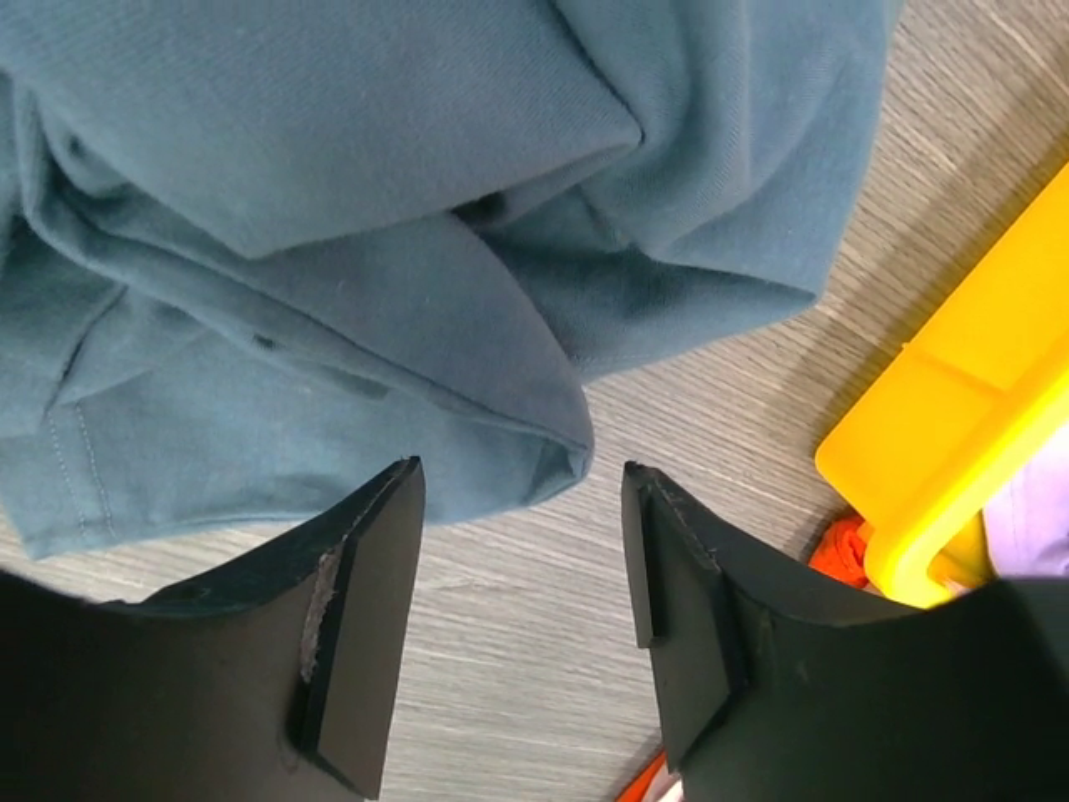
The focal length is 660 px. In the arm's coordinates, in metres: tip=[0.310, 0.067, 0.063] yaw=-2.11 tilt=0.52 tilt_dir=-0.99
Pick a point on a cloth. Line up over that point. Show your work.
Cloth: pixel (328, 241)
Where the gripper would land: (498, 420)
Offset right in the picture ≈ -0.035 m
Offset up in the picture ≈ 0.057 m
Picture right, in the arm's axes = (cos(yaw), sin(yaw)) = (cos(-2.11), sin(-2.11)) = (-0.513, -0.858)
Picture up, in the arm's axes = (-sin(yaw), cos(yaw)) = (0.858, -0.513)
Move = offset right * picture right + offset up * picture up = -0.035 * (-0.513, -0.858) + 0.057 * (0.858, -0.513) = (0.067, 0.001) m
New position = tip + move = (0.310, 0.067) + (0.067, 0.001) = (0.377, 0.068) m
Distance to move = sqrt(0.067^2 + 0.001^2) = 0.067 m
Lined up before the move (within 0.02 m)? 0.067 >= 0.02, so no
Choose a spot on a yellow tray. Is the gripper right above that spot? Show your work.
Yellow tray: pixel (971, 400)
Where the gripper would land: (498, 420)
Offset right in the picture ≈ 0.132 m
Offset up in the picture ≈ 0.003 m
Picture right, in the arm's axes = (cos(yaw), sin(yaw)) = (cos(-2.11), sin(-2.11)) = (-0.513, -0.858)
Picture up, in the arm's axes = (-sin(yaw), cos(yaw)) = (0.858, -0.513)
Move = offset right * picture right + offset up * picture up = 0.132 * (-0.513, -0.858) + 0.003 * (0.858, -0.513) = (-0.065, -0.115) m
New position = tip + move = (0.310, 0.067) + (-0.065, -0.115) = (0.245, -0.048) m
Distance to move = sqrt((-0.065)^2 + (-0.115)^2) = 0.132 m
Lined up (within 0.02 m)? 0.132 >= 0.02, so no
